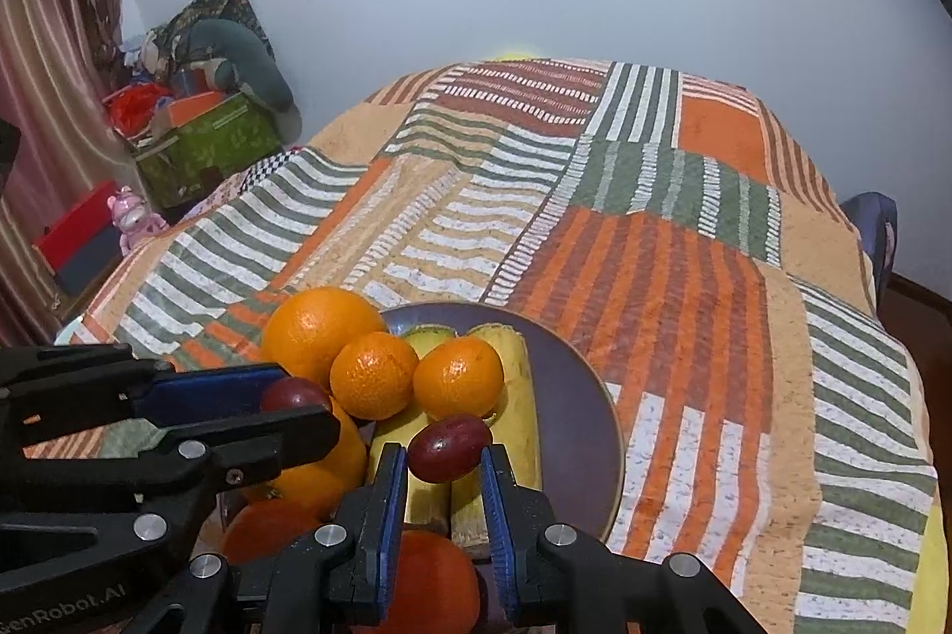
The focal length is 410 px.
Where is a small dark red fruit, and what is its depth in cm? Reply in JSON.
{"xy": [445, 450], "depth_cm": 11.9}
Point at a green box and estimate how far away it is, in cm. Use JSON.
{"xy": [235, 132], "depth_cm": 121.4}
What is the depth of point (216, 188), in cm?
97.3
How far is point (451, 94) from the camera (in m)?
0.421
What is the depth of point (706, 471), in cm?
15.7
